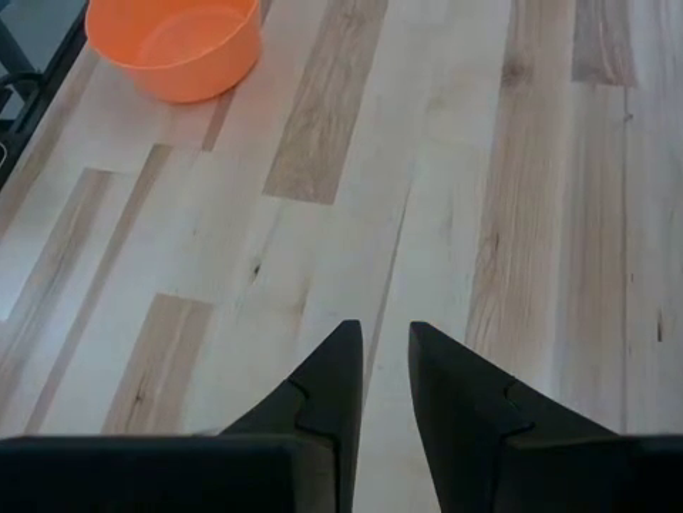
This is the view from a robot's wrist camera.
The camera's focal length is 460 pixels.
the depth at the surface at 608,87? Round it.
About 12 in.
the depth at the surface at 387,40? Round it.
About 13 in.
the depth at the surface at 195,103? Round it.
About 13 in.
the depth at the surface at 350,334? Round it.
About 4 in.
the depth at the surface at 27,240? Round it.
About 12 in.
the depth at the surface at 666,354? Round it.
About 9 in.
